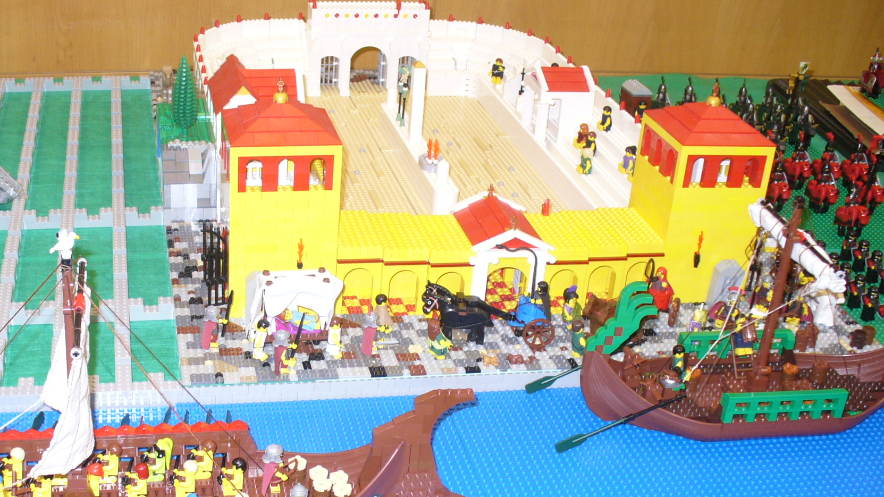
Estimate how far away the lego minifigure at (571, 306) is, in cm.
126.4
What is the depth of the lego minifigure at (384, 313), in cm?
122.4
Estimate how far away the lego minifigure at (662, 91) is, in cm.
207.6
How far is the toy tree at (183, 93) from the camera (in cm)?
170.8
